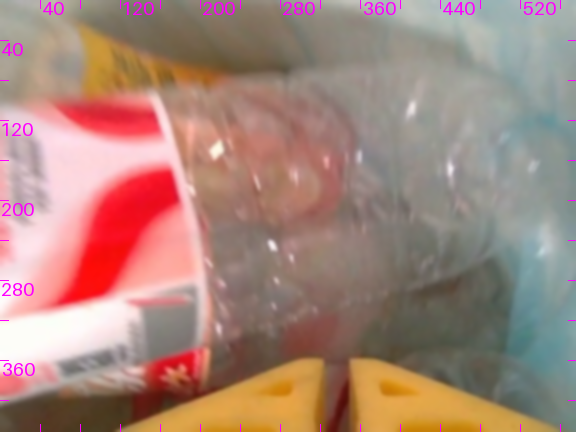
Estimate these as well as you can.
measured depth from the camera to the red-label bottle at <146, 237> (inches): 4.8
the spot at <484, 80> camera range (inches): 6.9
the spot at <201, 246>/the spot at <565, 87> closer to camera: spot at <201, 246>
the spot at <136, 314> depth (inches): 4.8
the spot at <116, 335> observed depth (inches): 4.9
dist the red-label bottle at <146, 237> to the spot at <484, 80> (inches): 4.6
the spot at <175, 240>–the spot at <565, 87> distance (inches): 4.5
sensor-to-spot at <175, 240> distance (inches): 4.8
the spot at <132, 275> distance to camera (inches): 4.7
